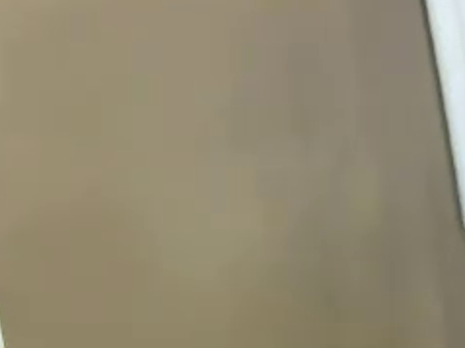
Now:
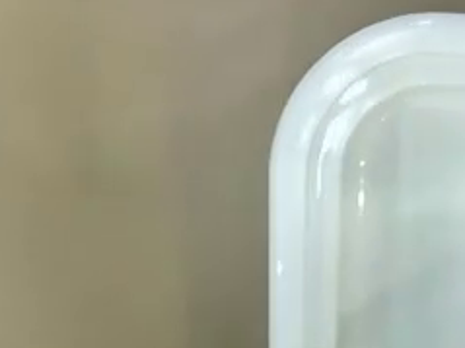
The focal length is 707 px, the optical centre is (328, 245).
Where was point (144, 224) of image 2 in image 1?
[325, 5]
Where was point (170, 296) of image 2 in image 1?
[349, 49]
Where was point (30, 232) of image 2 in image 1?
[239, 28]
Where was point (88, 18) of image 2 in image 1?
out of view
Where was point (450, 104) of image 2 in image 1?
out of view
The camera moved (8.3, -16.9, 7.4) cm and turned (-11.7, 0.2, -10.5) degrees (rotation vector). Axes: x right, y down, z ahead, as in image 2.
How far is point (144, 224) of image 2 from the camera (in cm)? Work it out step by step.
In image 1: (325, 5)
Lens distortion: too large to triangulate
Depth by eye ≈ 22.1 cm
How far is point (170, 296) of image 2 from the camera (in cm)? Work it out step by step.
In image 1: (349, 49)
Lens distortion: too large to triangulate
Depth by eye ≈ 22.6 cm
